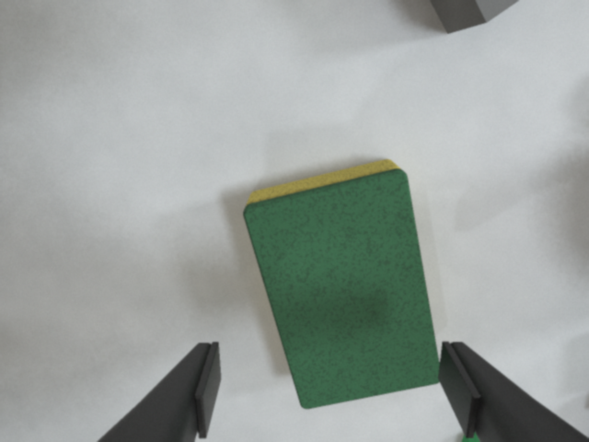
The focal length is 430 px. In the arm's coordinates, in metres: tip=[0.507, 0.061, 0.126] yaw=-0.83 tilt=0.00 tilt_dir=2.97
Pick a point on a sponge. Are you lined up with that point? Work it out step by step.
Sponge: at (346, 283)
Spot straight below the gripper: (323, 305)
Error right in the image ≈ 0.009 m
Error up in the image ≈ 0.010 m
Image right, in the arm's axes = (cos(yaw), sin(yaw)) = (cos(-0.83), sin(-0.83)) = (0.675, -0.738)
Image up, in the arm's axes = (-sin(yaw), cos(yaw)) = (0.738, 0.675)
Move = error right × image right + error up × image up = 0.009 × (0.675, -0.738) + 0.010 × (0.738, 0.675) = (0.013, 0.000) m
Goal = tip + move = (0.507, 0.061) + (0.013, 0.000) = (0.520, 0.061) m
Length of the move = √(0.013² + 0.000²) = 0.013 m
Lined up (within 0.02 m)? 0.013 < 0.02, so yes
